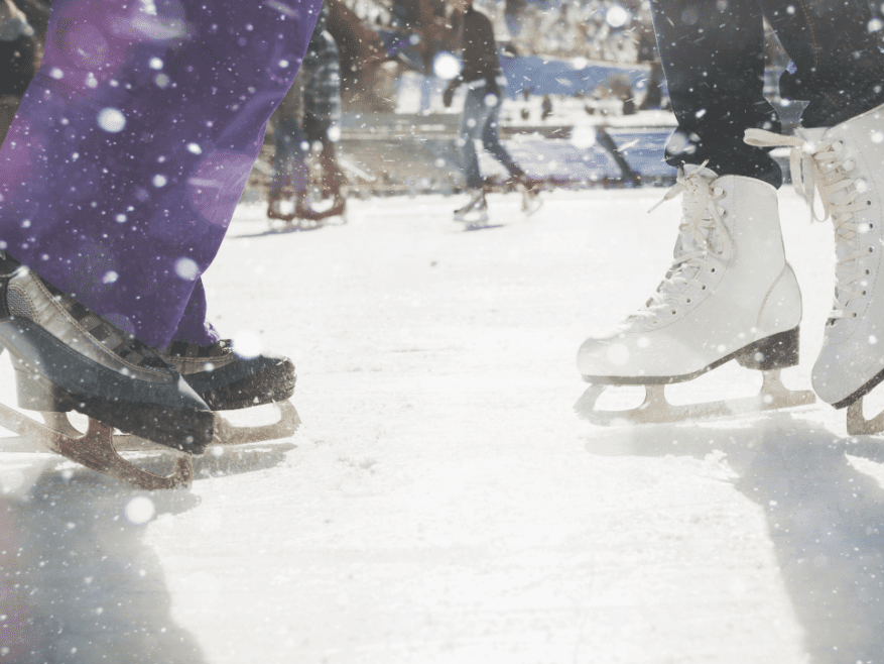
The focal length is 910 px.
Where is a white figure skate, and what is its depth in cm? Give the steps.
Location: (708, 309)
Edge pixels: (643, 422), (774, 190)
Size in pixels = √((774 - 643)² + (422 - 190)²) = 266 px
Actual size ≈ 31.7 cm
Depth = focal length · actual size / size in pixels = 910 · 31.7 / 266 = 108.4 cm
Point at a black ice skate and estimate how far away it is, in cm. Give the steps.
Location: (238, 386)
Edge pixels: (168, 345), (299, 424)
Size in pixels = √((299 - 168)² + (424 - 345)²) = 153 px
Actual size ≈ 17.1 cm
Depth = focal length · actual size / size in pixels = 910 · 17.1 / 153 = 101.7 cm
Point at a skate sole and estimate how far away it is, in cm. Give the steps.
Location: (745, 356)
Edge pixels: (586, 380), (797, 346)
Size in pixels = √((797 - 586)² + (380 - 346)²) = 214 px
Actual size ≈ 25.8 cm
Depth = focal length · actual size / size in pixels = 910 · 25.8 / 214 = 109.7 cm
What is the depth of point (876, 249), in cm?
99.9
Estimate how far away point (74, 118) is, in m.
0.881
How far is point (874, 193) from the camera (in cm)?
100.2
